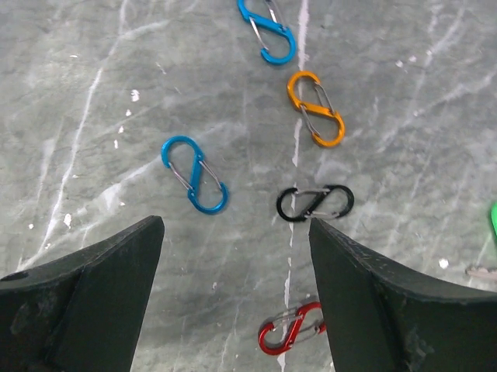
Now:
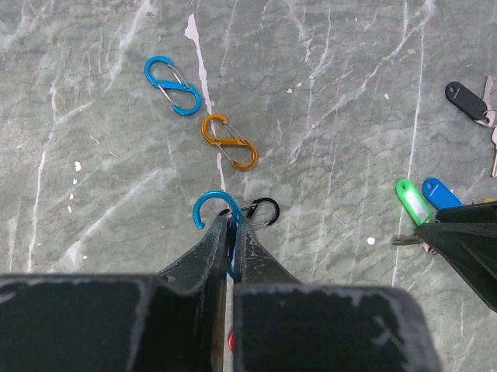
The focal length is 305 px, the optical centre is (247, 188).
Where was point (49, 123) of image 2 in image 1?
[113, 36]
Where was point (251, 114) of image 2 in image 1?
[349, 81]
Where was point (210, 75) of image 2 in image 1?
[312, 22]
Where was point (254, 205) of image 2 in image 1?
[326, 191]
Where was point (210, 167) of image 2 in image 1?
[286, 134]
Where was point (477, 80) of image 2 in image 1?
out of view
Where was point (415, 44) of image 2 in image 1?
out of view
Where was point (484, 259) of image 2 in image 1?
out of view
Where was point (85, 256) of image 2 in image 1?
[123, 203]
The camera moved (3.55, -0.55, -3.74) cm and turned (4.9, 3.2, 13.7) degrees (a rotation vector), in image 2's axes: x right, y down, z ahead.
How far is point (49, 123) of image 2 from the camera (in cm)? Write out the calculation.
In image 1: (113, 36)
Lens distortion: small
Without the rotation = (113, 36) rotated by (-4.9, -3.2, -13.7) degrees = (68, 100)
Disparity in y = 100 - 123 = -23 px
Pixels from centre = 100 - 188 = -88 px
Depth = (focal length * move down - pixels from centre * move ahead) / disparity = (305 * (-0.55) - (-88) * (-3.74)) / (-23) = (-167.75 - 329.12) / (-23) = -496.87 / (-23) = 21.6 cm
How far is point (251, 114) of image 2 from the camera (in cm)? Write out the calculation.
In image 1: (349, 81)
Lens distortion: small
Without the rotation = (349, 81) rotated by (-4.9, -3.2, -13.7) degrees = (304, 93)
Disparity in x = 304 - 251 = 53 px
Pixels from centre = 304 - 247 = 57 px
Depth = (focal length * move right - pixels from centre * move ahead) / disparity = (305 * 3.55 - 57 * (-3.74)) / 53 = (1082.75 - (-213.18)) / 53 = 1295.93 / 53 = 24.5 cm
